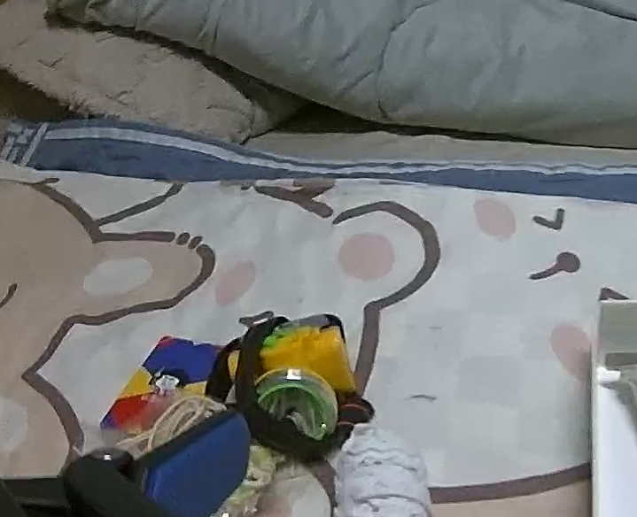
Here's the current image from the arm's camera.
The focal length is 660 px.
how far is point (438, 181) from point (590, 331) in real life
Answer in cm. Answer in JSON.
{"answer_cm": 19.6}

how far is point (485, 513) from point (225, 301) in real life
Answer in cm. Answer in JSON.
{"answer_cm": 25.7}

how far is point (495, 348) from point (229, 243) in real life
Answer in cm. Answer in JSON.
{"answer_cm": 24.1}

